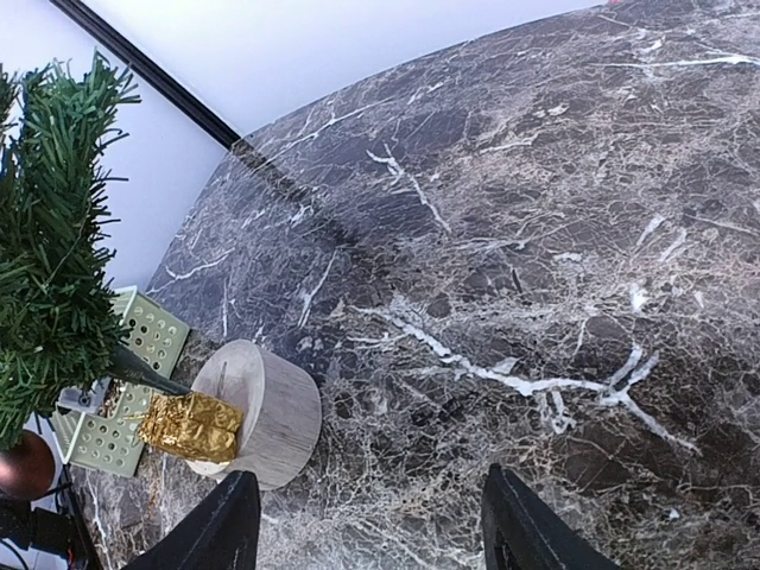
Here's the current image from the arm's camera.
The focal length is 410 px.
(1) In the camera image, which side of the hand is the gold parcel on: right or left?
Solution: left
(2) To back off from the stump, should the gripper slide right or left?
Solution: right
